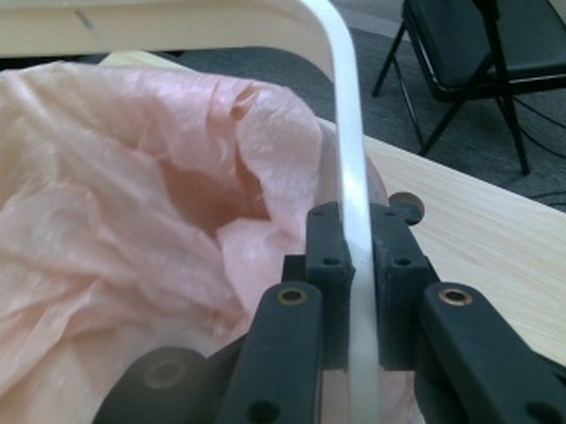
- How far is the surface at 499,191 away from the surface at 536,170? A rough figure will do. Tell me briefly.
- The surface at 499,191 and the surface at 536,170 are 93 cm apart.
- Could you estimate how far the surface at 450,115 is from the camera? A rough figure will do. Tell me briefly.
- The distance from the camera to the surface at 450,115 is 93 cm.
- camera to the surface at 499,191 distance pls
A rough figure will do. Tell me briefly.
- The surface at 499,191 has a depth from the camera of 47 cm.
